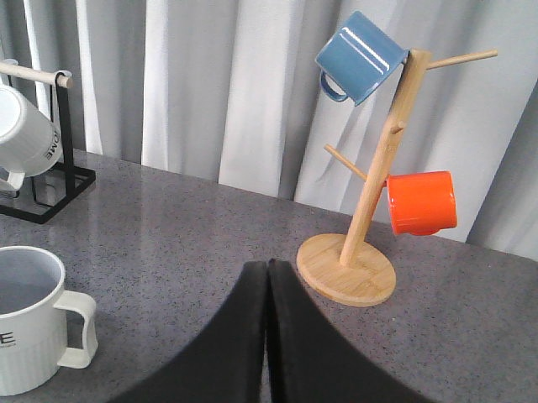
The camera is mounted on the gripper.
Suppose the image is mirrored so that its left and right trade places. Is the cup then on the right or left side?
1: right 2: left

2

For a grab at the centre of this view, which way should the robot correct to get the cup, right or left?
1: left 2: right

2

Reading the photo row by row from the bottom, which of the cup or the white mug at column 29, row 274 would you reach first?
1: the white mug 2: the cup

1

